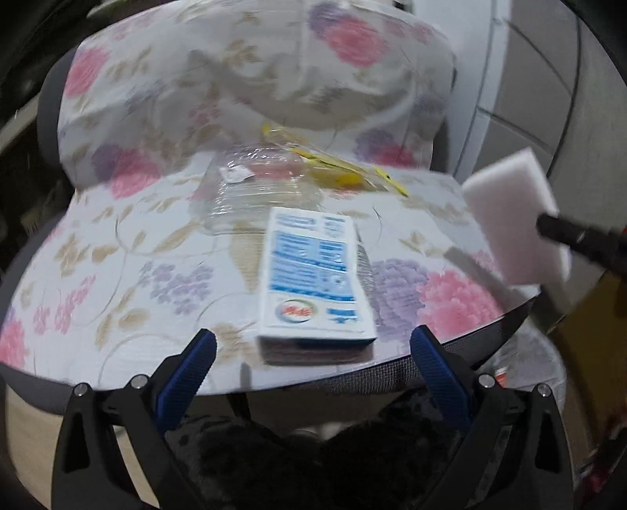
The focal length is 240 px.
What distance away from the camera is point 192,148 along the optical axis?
0.332m

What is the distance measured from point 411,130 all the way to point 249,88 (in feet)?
1.008

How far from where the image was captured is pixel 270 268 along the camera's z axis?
14.2 cm

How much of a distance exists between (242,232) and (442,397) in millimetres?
203

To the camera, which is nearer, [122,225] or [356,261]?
[356,261]

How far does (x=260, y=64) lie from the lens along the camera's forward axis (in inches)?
10.62

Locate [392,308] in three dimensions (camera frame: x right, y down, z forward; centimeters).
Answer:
(6.2, 3.4, 17.8)

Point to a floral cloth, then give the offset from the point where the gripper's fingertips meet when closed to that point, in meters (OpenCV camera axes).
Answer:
(129, 251), offset (-0.186, -0.049, 0.063)

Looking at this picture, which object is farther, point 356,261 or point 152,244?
point 152,244

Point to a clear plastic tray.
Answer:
(258, 192)

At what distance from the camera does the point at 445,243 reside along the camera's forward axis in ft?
0.790

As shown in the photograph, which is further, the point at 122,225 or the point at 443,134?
the point at 443,134

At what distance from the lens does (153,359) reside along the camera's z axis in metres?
0.131

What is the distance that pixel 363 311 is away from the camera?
5.37 inches

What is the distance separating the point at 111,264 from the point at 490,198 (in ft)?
1.104

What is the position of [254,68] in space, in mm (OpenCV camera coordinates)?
(-90, -302, 271)

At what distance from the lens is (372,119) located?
37.1 centimetres

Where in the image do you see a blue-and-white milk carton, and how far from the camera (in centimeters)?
(313,278), 14.6 centimeters

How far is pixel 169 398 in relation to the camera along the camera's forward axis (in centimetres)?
6.1

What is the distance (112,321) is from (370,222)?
268mm
